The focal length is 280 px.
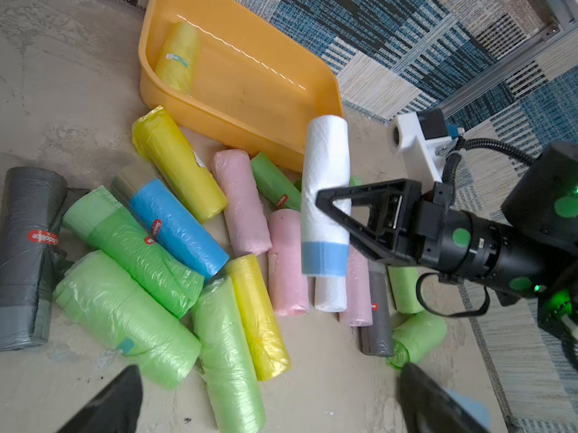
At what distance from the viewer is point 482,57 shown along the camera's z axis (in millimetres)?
689

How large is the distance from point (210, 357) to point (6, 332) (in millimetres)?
162

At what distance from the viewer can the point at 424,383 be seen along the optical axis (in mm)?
83

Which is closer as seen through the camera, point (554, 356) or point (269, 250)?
point (269, 250)

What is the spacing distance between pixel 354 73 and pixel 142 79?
49.4 cm

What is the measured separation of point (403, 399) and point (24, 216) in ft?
0.97

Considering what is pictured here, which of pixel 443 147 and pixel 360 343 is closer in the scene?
pixel 443 147

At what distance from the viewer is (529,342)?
25.10 inches

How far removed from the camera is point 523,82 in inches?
26.65

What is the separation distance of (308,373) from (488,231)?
266 millimetres

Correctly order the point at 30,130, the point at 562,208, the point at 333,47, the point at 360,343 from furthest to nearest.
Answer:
1. the point at 333,47
2. the point at 360,343
3. the point at 30,130
4. the point at 562,208

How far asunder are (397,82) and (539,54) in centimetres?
29.2

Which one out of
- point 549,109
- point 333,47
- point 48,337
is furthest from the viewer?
point 549,109

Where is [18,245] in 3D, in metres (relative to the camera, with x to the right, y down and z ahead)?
(-0.219, 0.022, 0.216)

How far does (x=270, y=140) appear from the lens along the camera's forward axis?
39.5 centimetres

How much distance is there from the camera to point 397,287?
1.717 ft

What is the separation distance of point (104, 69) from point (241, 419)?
1.394ft

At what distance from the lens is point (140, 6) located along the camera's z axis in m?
0.43

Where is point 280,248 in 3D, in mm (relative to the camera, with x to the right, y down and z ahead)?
(-14, 40, 379)

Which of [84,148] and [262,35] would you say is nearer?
[84,148]

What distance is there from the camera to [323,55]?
608 mm

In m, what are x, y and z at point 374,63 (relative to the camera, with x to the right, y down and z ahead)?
(0.190, -0.324, 0.649)

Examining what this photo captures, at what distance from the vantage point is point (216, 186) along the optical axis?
1.128 ft
